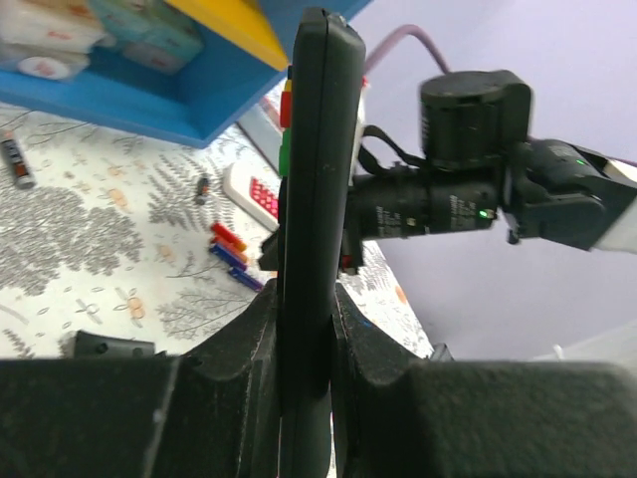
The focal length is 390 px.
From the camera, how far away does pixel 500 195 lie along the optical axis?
292 millimetres

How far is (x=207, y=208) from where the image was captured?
1.324ft

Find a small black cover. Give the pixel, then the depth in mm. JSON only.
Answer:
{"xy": [115, 347], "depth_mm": 236}

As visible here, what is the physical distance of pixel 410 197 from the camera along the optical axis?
297mm

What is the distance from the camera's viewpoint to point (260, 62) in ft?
1.293

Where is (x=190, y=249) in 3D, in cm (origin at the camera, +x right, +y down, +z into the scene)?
(-11.0, 0.6, 35.6)

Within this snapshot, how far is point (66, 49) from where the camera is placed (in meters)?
0.287

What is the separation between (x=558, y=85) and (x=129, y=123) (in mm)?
684

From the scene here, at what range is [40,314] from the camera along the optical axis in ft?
0.748

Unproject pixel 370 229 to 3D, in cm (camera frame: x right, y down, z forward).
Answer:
(4.7, -1.0, 30.9)

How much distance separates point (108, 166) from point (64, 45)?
0.092 m

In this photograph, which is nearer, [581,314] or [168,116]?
[168,116]

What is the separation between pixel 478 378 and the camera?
0.109 feet

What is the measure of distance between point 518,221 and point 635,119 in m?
0.536

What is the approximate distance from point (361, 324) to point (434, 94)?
0.209 metres

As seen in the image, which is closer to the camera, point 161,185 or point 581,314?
point 161,185

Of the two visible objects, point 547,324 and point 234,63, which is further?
point 547,324

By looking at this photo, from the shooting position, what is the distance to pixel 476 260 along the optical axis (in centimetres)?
74.8

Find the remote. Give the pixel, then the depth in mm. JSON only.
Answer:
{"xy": [314, 159], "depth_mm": 77}
